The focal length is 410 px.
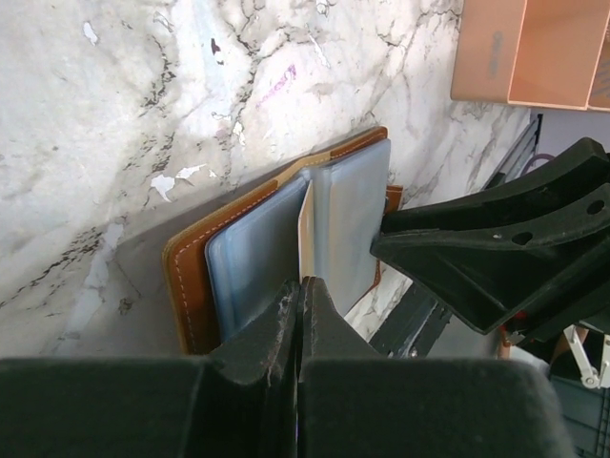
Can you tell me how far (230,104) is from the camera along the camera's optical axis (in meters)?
0.142

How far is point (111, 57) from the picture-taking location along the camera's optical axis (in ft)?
0.354

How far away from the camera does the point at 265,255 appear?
14.6 cm

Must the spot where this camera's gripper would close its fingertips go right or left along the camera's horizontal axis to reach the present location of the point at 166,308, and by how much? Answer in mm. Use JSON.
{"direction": "left", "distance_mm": 46}

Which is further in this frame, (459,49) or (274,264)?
(459,49)

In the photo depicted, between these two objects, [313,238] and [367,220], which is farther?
[367,220]

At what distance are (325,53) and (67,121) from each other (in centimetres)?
11.2

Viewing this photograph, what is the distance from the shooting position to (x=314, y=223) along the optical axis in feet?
0.601

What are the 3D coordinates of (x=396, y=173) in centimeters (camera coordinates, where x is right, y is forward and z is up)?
(6.0, 26.6, 3.6)

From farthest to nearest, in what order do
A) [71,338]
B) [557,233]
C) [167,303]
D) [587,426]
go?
[587,426], [557,233], [167,303], [71,338]

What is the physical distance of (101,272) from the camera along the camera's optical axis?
0.119 meters

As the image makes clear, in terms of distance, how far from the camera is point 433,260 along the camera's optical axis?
22.4cm

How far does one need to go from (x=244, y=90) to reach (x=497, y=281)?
0.159 meters

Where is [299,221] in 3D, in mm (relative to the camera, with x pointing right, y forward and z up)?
(-2, 157, 3)

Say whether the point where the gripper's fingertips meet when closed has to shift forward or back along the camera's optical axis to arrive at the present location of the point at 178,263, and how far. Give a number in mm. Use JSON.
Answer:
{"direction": "back", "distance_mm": 36}

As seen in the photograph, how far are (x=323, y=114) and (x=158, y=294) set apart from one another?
0.105 meters

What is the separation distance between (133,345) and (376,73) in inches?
6.80

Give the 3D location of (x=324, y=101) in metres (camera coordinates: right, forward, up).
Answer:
(0.009, 0.185, 0.057)

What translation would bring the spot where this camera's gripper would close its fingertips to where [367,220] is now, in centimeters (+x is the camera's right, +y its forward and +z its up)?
(3.4, 7.6, 2.5)

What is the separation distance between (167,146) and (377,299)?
20.1 centimetres

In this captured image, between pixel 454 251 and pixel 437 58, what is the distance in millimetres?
143

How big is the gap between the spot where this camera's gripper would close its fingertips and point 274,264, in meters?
0.014

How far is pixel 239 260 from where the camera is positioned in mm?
132

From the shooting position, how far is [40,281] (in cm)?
10.6

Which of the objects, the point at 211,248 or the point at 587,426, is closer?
the point at 211,248

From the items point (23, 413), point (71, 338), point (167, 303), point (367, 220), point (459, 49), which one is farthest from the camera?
point (459, 49)

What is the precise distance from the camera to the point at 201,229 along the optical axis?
0.121 meters
